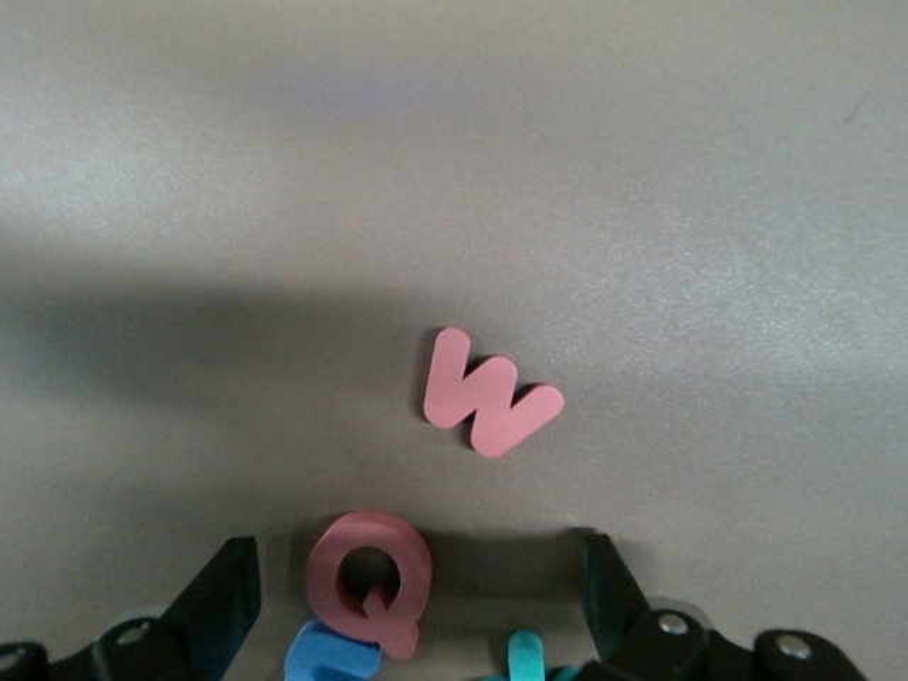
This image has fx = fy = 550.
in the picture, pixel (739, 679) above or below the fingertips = Below
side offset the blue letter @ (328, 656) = Left by 0.023 m
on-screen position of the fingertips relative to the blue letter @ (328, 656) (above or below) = Above
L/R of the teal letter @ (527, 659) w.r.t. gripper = Right
